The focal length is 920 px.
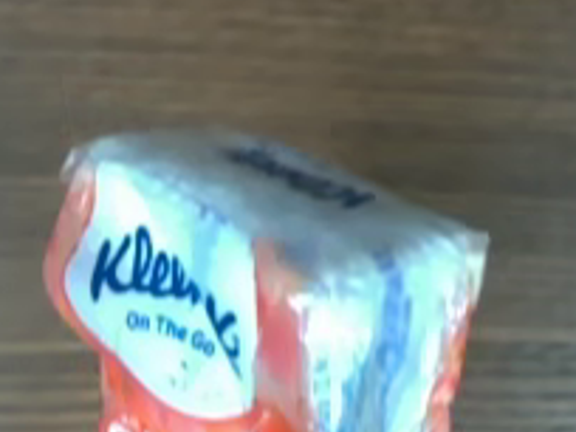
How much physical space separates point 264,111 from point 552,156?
6.0cm

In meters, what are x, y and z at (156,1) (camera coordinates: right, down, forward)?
(-0.025, -0.041, 0.177)

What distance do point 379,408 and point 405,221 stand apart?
23 mm

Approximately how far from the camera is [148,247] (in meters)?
0.108

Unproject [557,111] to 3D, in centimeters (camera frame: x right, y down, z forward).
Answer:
(5.5, -2.1, 18.5)

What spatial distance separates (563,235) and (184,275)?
0.112 m

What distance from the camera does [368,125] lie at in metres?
0.184

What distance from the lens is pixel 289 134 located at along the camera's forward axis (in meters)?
0.184

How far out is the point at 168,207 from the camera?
10.6 cm

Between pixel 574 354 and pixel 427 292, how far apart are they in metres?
0.115

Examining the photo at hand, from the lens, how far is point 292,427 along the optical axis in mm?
93

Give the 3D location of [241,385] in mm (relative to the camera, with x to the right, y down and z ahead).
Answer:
(-5, 19, 101)

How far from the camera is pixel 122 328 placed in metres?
0.114

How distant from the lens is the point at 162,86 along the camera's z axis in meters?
0.181

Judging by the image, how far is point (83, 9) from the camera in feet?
0.579

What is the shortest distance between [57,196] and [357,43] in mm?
67

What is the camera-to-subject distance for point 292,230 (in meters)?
0.099

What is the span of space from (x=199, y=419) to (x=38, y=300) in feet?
0.302
